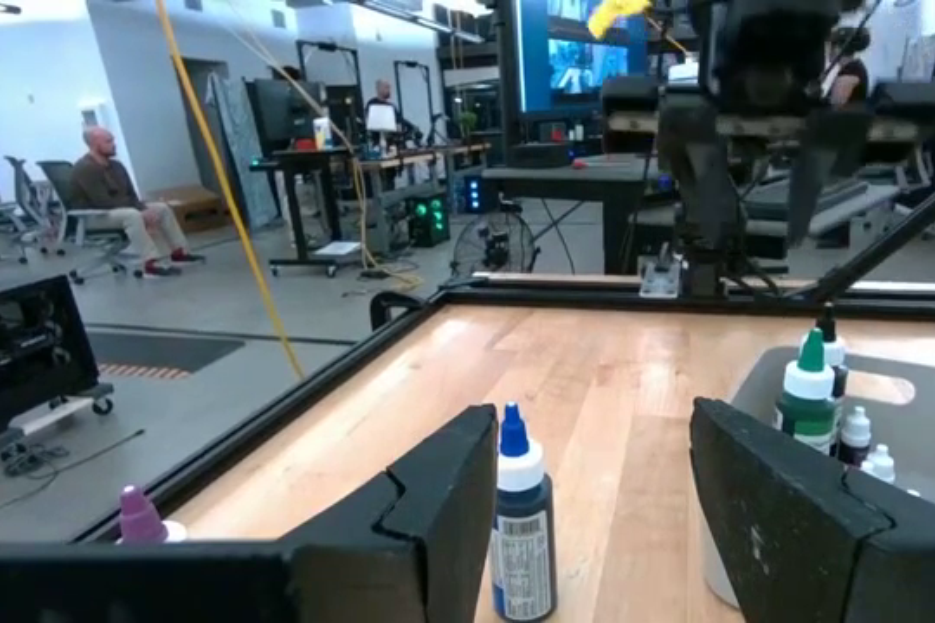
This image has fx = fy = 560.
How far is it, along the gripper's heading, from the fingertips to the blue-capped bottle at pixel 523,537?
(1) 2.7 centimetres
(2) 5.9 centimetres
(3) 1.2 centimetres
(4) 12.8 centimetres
4
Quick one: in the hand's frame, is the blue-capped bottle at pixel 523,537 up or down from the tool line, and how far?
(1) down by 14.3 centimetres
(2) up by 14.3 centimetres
1
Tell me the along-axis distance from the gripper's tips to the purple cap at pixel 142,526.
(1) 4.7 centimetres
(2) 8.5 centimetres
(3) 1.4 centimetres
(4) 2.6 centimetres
2
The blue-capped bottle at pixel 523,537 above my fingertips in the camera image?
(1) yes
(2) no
2
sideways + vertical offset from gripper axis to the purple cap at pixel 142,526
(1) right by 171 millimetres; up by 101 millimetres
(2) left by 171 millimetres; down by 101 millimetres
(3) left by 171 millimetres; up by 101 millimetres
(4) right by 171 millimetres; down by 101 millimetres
2
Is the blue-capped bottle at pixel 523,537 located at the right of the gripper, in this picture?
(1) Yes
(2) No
2
